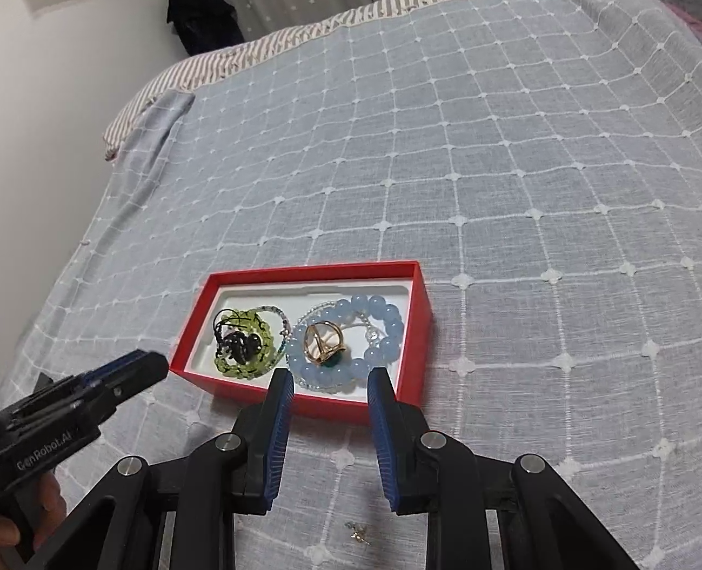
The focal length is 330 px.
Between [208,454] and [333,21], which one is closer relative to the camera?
[208,454]

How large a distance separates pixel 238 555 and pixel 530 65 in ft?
2.33

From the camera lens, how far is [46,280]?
3.496 feet

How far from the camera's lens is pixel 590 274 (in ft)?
0.69

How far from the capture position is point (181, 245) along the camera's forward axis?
1.502 feet

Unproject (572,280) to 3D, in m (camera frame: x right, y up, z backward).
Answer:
(0.169, 0.004, -0.213)

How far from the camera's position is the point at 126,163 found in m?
0.75

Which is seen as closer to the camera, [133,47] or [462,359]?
[462,359]

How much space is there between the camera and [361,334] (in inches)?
8.09

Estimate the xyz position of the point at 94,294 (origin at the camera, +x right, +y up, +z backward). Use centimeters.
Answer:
(-49.3, -1.5, -50.3)

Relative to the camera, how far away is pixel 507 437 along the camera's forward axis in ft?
0.56

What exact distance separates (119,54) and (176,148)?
1.60 metres

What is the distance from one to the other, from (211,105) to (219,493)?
947 mm

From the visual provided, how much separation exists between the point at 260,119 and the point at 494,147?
1.763 ft

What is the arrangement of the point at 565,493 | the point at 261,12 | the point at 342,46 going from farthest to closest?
the point at 261,12
the point at 342,46
the point at 565,493

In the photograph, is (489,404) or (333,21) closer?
(489,404)

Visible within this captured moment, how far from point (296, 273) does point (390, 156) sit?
240 millimetres

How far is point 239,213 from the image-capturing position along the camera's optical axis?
441mm

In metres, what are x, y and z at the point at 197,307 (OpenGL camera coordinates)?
(-0.128, -0.018, -0.257)

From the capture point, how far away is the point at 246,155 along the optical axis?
59.0 centimetres

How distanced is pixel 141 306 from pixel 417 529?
43.4cm

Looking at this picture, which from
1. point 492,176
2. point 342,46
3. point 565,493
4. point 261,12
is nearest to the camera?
point 565,493

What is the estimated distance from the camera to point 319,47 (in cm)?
64.5
